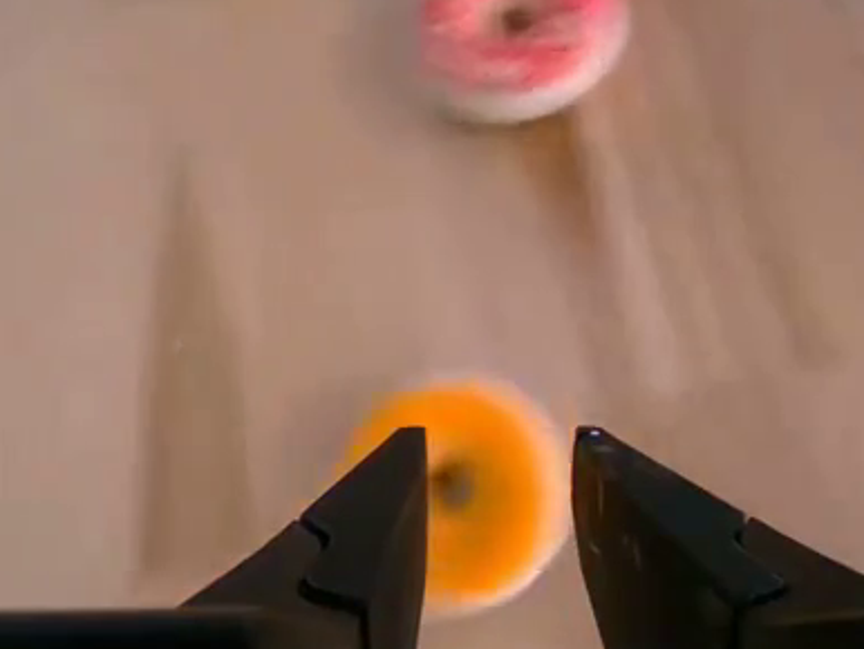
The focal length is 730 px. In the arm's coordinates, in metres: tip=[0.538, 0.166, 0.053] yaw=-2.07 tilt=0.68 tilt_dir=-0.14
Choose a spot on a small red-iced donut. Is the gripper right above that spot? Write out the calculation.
Small red-iced donut: at (527, 12)
Spot straight below the gripper: (535, 472)
Gap right in the image ≈ 0.002 m
Gap up in the image ≈ 0.103 m
Image right, in the arm's axes = (cos(yaw), sin(yaw)) = (cos(-2.07), sin(-2.07)) = (-0.479, -0.878)
Image up, in the arm's axes = (-sin(yaw), cos(yaw)) = (0.878, -0.479)
Move = gap right × image right + gap up × image up = 0.002 × (-0.479, -0.878) + 0.103 × (0.878, -0.479) = (0.089, -0.051) m
Goal = tip + move = (0.538, 0.166) + (0.089, -0.051) = (0.627, 0.115) m
Distance to move = √(0.089² + (-0.051)²) = 0.103 m
Lined up (within 0.02 m)? 0.103 ≥ 0.02, so no
